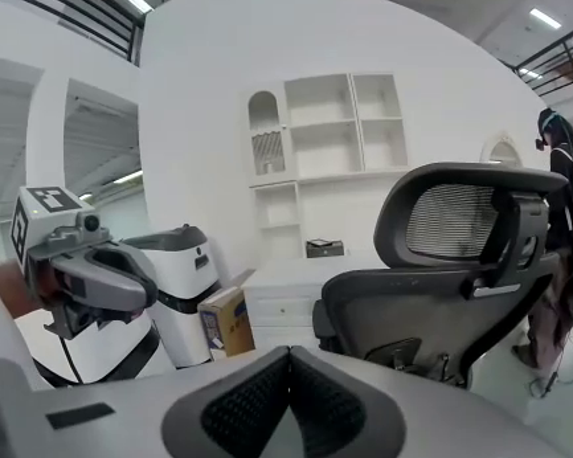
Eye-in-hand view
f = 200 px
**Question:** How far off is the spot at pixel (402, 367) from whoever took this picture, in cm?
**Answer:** Somewhere near 41.6 cm.

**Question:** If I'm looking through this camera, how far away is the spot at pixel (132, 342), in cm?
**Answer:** Maybe 59.6 cm.

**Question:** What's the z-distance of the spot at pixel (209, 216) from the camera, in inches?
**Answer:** Roughly 59.8 in from the viewpoint.

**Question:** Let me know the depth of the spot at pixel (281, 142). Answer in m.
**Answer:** The depth is 1.145 m.

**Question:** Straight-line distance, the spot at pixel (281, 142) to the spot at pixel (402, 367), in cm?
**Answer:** Just about 119.6 cm.

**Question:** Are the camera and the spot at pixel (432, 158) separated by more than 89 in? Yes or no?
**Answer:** No.

